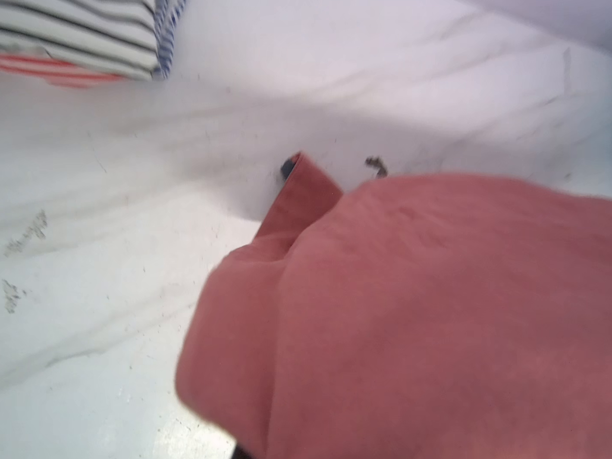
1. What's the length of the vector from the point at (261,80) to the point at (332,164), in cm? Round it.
Approximately 13cm.
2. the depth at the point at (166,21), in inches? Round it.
Approximately 12in.
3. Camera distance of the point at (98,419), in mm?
Approximately 252mm.
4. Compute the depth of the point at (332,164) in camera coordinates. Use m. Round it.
Approximately 0.35m.
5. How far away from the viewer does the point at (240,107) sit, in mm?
Approximately 324mm.
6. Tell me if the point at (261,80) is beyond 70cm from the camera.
No.
